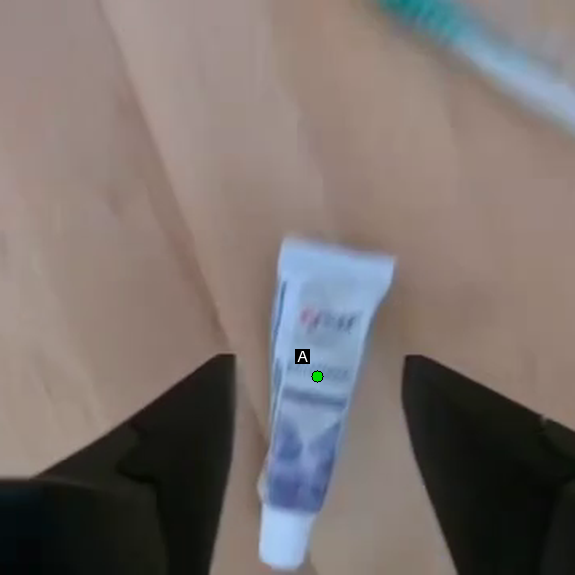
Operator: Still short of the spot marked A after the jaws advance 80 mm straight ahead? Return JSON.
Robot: {"estimate": false}
